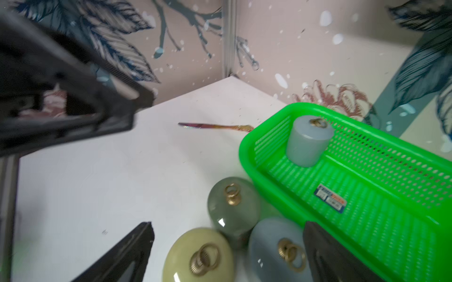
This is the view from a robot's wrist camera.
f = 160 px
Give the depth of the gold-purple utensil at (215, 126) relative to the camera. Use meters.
0.478 m
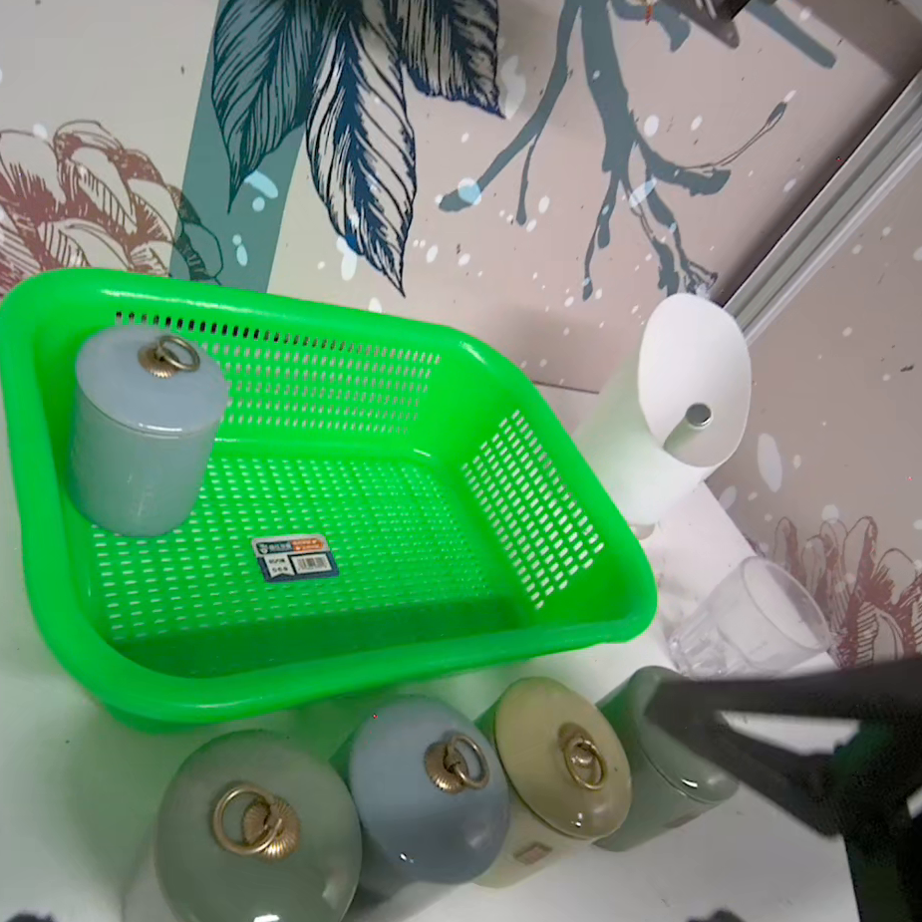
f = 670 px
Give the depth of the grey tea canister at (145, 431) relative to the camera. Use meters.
0.344 m
